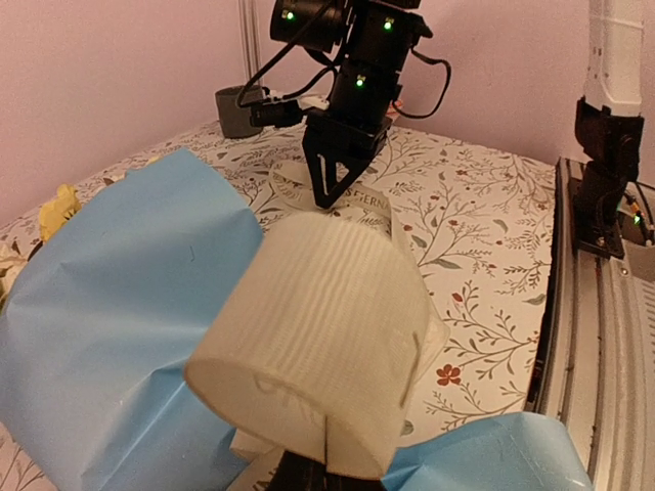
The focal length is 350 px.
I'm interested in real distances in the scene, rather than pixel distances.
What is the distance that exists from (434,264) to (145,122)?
625 mm

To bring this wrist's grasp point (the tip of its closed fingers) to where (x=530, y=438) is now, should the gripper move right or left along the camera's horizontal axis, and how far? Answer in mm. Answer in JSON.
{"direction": "right", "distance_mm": 81}

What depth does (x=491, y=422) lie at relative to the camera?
120mm

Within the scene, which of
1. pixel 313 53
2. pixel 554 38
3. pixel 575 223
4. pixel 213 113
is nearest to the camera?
pixel 313 53

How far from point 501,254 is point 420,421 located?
0.661 ft

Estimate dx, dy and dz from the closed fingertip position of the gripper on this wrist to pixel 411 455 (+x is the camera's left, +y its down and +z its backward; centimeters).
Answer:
(-3.9, 4.6, -4.1)

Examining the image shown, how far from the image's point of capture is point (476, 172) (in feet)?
1.557

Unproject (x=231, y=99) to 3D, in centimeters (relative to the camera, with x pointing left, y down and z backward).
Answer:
(16.5, -25.2, -57.5)

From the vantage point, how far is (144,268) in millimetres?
152

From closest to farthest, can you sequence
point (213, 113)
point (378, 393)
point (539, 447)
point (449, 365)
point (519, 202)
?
point (378, 393), point (539, 447), point (449, 365), point (519, 202), point (213, 113)

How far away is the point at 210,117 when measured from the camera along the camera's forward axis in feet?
2.513

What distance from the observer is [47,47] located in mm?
399

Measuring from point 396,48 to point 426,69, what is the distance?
1.340ft

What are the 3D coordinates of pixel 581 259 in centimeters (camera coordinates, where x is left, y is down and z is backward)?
(-27.6, 2.0, -30.4)

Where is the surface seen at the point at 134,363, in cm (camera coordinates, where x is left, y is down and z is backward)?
(8.9, 5.8, -14.0)

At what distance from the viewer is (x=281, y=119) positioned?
341mm

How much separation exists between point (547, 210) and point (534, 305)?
18.9 centimetres

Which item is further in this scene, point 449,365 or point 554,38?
point 554,38

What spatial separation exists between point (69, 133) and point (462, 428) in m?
0.692

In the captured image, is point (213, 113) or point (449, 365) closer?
point (449, 365)

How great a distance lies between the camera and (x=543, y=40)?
0.451 meters

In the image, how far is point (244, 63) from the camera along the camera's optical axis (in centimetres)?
79.5

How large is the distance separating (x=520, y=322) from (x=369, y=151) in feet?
0.646

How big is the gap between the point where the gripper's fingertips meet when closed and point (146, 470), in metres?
0.091

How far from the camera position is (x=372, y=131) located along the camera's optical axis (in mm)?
297

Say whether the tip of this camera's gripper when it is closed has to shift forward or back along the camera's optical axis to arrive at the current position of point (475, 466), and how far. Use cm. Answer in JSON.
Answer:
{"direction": "forward", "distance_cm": 2.1}

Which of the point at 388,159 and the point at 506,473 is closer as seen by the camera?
the point at 506,473
